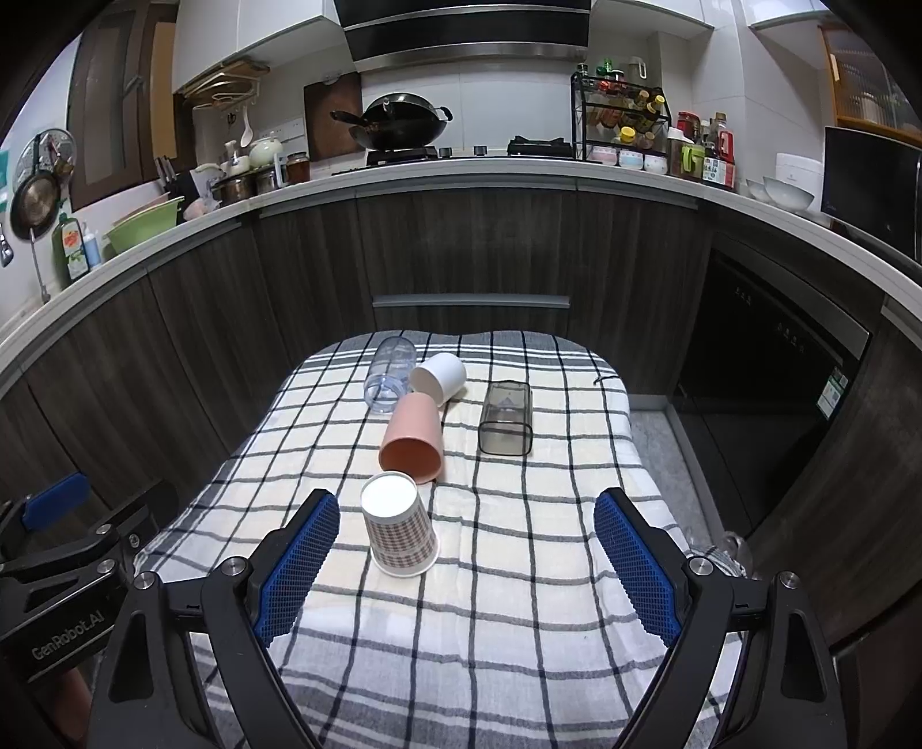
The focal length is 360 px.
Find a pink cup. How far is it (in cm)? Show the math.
Position in the image: (414, 409)
Endpoints: (388, 427), (443, 446)
Span in pixels = sqrt((443 - 388)**2 + (446 - 427)**2) = 58 px
Actual span ~ 6.8 cm
Distance from the camera = focal length * actual span / span in pixels = 360 * 6.8 / 58 = 42.2 cm
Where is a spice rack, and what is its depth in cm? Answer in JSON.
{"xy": [590, 102], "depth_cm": 85.5}
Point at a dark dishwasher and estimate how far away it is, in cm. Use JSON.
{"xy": [766, 375], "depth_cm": 56.5}
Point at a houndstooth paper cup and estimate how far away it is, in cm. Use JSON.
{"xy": [404, 542], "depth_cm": 29.4}
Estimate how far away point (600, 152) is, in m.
0.923
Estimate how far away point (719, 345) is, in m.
0.776
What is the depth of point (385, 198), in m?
0.841
